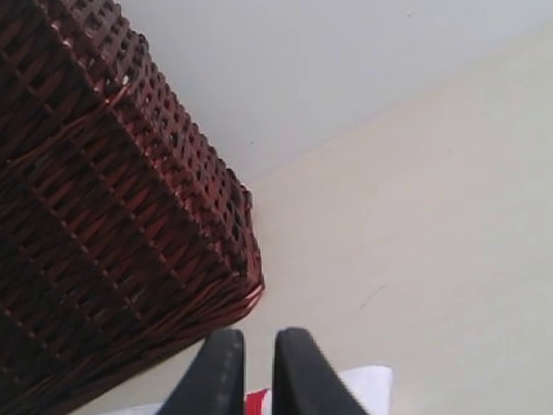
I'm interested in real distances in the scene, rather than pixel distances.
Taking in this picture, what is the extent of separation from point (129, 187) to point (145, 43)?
0.19 metres

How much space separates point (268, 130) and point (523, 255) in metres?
0.36

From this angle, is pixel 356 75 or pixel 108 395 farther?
pixel 356 75

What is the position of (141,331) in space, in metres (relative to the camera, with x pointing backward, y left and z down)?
(-0.530, 0.113, 0.104)

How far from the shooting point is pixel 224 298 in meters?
0.52

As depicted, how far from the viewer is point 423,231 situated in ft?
1.60

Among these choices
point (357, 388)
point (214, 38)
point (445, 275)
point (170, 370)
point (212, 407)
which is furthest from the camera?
point (214, 38)

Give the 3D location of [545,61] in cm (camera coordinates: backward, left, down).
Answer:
(-60.0, -24.9, -13.6)

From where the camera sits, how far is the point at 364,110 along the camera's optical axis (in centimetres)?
70.1

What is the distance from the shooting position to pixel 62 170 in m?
0.46

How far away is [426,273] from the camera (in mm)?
446

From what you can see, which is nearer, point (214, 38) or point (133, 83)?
point (133, 83)

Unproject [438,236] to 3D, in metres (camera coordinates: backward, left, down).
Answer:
(-0.473, -0.119, 0.021)

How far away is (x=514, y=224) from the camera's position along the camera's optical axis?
43.9 cm

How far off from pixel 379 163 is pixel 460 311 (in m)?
0.24

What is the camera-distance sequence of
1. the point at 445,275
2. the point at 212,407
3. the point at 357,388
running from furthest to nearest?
the point at 445,275 > the point at 357,388 > the point at 212,407

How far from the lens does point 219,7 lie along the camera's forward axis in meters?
0.63

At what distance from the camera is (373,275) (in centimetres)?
47.7

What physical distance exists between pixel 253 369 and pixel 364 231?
0.488 ft

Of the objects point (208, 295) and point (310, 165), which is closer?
point (208, 295)

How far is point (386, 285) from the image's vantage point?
45.9 cm

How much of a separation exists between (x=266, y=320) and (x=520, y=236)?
0.20 m
